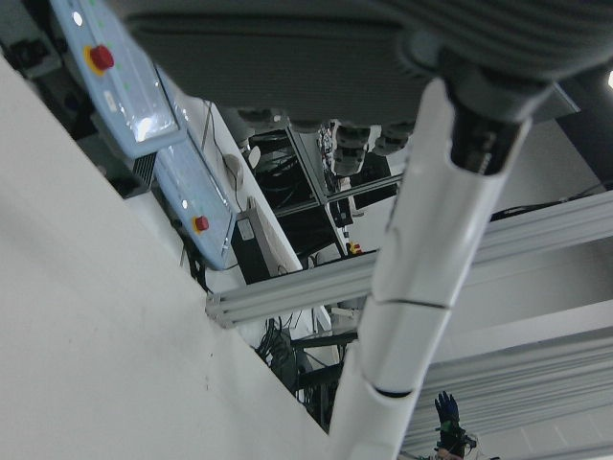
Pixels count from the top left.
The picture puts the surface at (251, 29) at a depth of 0.078 m.
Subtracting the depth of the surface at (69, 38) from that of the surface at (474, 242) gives -0.444 m.
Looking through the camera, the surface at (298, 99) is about 0.094 m away.
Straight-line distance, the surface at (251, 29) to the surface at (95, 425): 0.461 m.
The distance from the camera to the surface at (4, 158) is 0.404 m.
